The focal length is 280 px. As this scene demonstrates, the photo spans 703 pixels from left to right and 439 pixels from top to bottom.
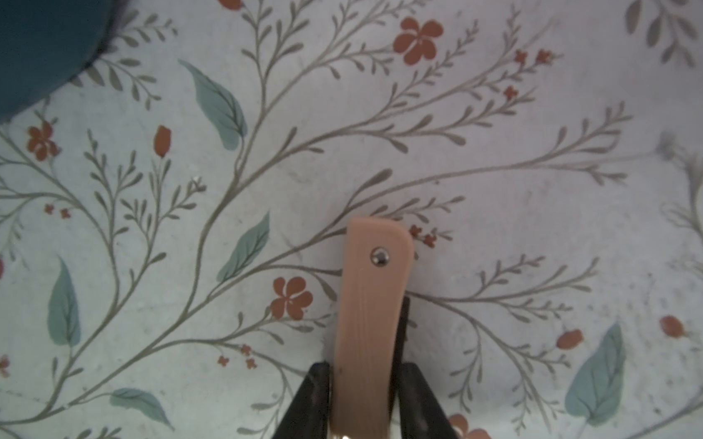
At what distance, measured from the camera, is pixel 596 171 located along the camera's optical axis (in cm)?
8.5

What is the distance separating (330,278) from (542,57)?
9.6 centimetres

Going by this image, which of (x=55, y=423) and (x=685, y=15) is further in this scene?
(x=55, y=423)

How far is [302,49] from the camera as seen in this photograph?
0.095 metres

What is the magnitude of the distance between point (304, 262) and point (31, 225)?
0.356ft

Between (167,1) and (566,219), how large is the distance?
15.0cm

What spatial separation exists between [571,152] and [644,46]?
3.5cm

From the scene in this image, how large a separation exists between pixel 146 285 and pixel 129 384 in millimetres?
39

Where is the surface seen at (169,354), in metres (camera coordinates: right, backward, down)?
(-0.069, -0.110, 0.049)

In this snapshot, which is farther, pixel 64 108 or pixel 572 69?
pixel 64 108

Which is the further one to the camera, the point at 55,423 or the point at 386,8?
the point at 55,423

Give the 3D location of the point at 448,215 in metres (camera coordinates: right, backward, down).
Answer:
(0.033, -0.092, -0.001)

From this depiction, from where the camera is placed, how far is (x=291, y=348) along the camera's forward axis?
0.337 ft

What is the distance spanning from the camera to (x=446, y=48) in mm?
89

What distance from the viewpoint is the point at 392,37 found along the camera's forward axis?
0.091 m

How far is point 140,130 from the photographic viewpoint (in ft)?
0.341

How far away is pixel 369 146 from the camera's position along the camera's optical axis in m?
0.094

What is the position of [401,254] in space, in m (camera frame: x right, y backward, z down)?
(0.016, -0.087, 0.010)

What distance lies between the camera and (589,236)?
3.42 inches

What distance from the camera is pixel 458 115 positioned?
0.090 meters
